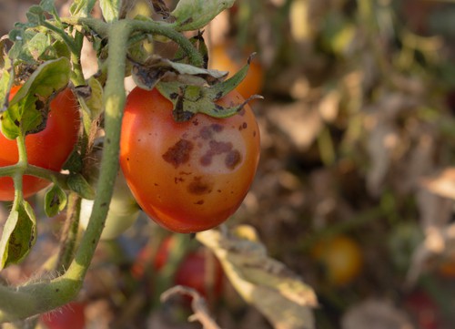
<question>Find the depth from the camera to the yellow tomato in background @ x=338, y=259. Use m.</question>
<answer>~0.948 m.</answer>
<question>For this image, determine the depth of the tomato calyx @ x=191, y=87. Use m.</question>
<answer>~0.428 m.</answer>
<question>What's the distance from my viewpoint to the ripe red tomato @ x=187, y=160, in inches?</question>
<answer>~16.7 in.</answer>
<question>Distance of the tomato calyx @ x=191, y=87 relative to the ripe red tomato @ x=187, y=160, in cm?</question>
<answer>~3.1 cm.</answer>
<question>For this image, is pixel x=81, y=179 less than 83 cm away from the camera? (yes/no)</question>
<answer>Yes.</answer>
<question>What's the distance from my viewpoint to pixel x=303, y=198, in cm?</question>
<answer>~96.5 cm.</answer>
